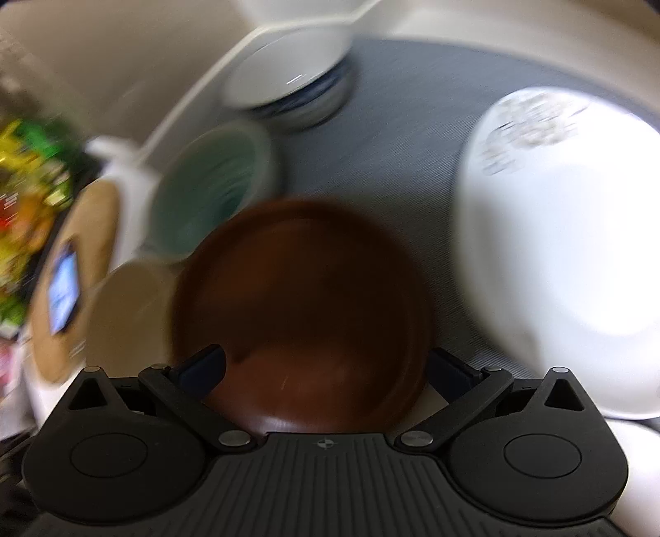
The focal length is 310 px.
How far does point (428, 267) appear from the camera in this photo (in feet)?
0.644

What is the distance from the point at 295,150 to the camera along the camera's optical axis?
0.274 m

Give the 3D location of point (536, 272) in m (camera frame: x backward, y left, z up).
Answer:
(-0.161, -0.127, 0.005)

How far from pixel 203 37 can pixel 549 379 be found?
1.398ft

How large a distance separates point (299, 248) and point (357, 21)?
27.1cm

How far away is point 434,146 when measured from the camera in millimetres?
223

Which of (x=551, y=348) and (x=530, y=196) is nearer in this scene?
(x=551, y=348)

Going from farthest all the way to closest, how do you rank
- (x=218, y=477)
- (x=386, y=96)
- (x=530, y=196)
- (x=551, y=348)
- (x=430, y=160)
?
1. (x=386, y=96)
2. (x=430, y=160)
3. (x=530, y=196)
4. (x=551, y=348)
5. (x=218, y=477)

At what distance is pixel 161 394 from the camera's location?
7.2 centimetres

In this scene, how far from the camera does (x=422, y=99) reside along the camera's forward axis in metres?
0.241

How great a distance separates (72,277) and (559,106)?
64.8cm

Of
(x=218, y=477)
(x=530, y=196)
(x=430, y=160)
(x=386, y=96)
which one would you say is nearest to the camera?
(x=218, y=477)

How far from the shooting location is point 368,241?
0.182 meters

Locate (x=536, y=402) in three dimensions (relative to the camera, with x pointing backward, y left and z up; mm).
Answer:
(-64, -54, -32)

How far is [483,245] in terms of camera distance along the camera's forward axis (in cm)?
17.8

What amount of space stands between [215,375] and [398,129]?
0.763 feet

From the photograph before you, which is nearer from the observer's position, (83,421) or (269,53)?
(83,421)

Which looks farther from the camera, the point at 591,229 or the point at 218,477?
the point at 591,229

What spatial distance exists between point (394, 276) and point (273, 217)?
0.284ft

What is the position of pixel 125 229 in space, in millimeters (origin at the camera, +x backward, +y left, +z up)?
(-350, 276, 68)

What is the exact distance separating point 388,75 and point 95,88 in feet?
0.982

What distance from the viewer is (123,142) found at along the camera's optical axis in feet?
1.155

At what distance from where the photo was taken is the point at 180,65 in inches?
10.27
